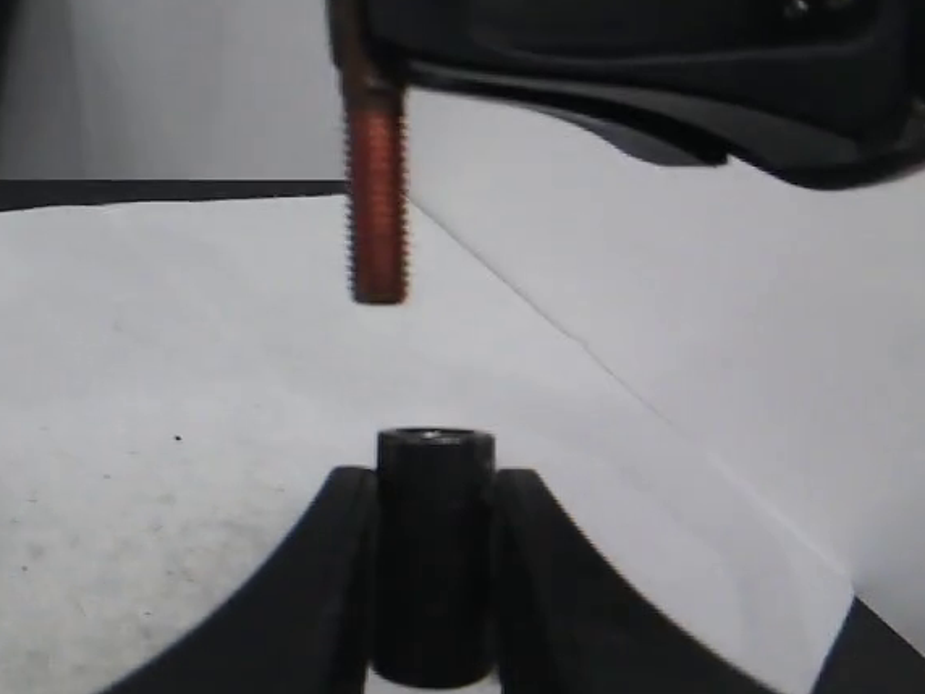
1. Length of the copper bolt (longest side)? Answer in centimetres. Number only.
2.9
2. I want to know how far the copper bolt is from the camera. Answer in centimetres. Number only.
11.1
